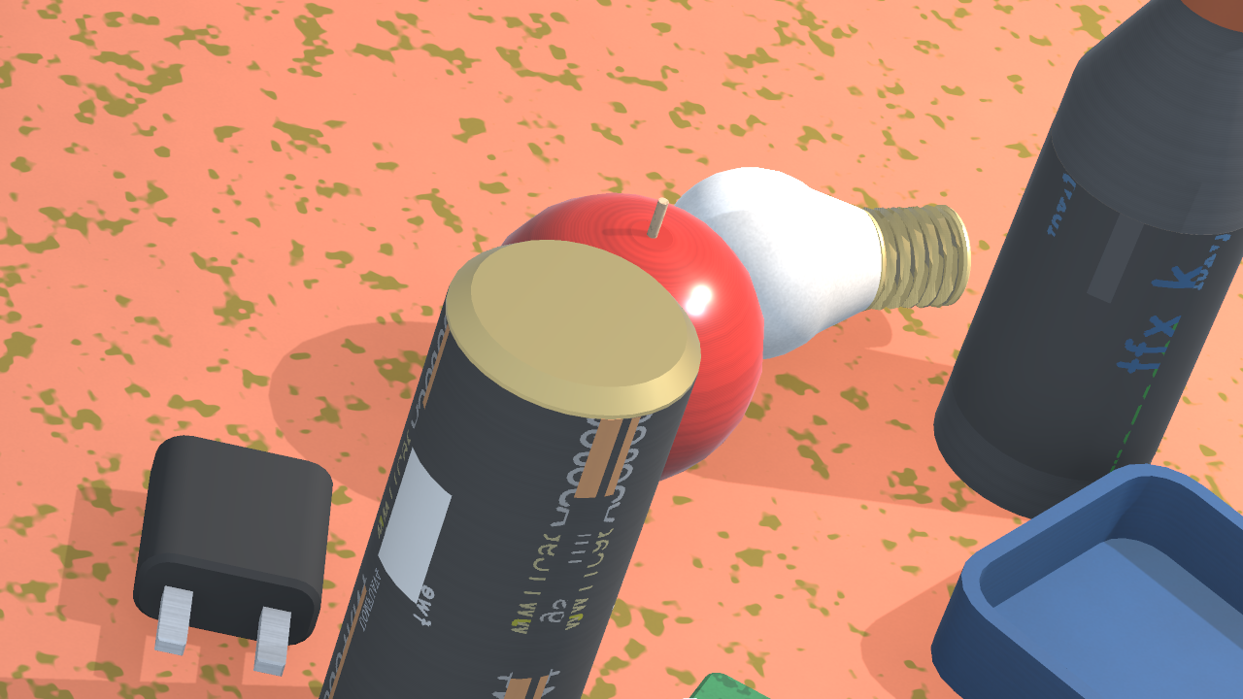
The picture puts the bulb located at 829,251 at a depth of 46.8 in.
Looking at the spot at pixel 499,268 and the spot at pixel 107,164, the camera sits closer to the spot at pixel 499,268.
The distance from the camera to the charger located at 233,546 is 42.5 in.
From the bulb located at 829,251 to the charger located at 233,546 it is 7.3 in.
